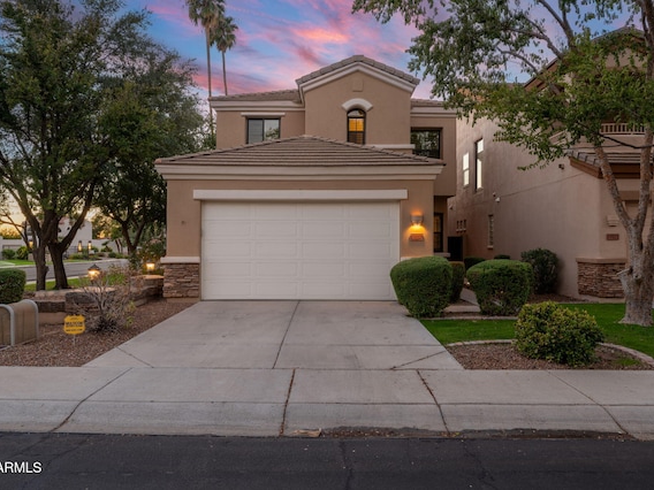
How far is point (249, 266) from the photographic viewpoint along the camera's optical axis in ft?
38.7

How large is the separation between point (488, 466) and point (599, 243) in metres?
10.6

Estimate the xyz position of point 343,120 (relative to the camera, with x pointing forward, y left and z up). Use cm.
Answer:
(1733, -66, 493)

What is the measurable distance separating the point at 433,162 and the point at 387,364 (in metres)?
6.99

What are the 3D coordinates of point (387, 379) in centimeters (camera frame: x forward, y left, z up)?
(560, -77, -171)

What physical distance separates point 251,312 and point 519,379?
634cm

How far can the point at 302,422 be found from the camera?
4.46 metres

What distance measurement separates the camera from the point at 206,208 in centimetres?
1184

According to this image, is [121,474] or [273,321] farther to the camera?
[273,321]

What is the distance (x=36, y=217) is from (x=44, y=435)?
1438 cm

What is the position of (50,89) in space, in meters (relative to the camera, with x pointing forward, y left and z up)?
(12.93, 8.16, 4.60)

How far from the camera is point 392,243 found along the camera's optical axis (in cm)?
1169

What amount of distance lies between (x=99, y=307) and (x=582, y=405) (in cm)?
776

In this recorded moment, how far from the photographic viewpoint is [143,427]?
4.40 metres

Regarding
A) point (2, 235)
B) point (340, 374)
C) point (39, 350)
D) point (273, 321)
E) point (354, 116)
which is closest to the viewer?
point (340, 374)

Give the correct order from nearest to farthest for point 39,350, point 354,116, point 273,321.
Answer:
point 39,350
point 273,321
point 354,116

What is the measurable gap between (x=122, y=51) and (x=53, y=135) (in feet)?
17.3

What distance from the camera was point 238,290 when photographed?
11.8 meters

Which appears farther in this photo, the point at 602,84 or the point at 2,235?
the point at 2,235

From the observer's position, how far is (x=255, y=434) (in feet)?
14.0

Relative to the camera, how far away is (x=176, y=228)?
1167cm

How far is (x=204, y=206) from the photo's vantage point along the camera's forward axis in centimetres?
1184

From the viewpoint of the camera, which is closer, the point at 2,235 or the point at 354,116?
the point at 354,116
